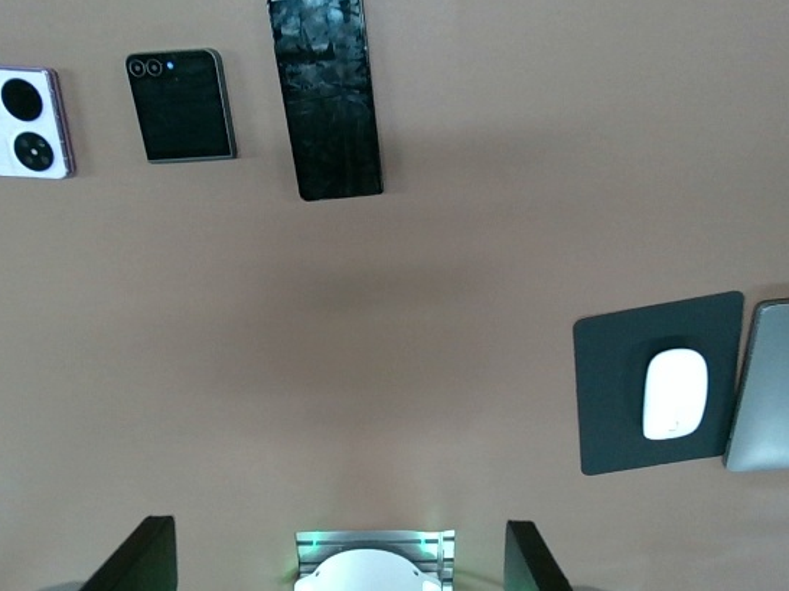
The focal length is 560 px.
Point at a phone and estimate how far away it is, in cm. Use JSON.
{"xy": [318, 25], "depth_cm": 41.9}
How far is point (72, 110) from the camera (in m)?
0.457
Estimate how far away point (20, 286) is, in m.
0.530
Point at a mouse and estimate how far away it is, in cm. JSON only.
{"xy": [677, 372], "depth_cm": 54.7}
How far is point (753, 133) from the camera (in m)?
0.455
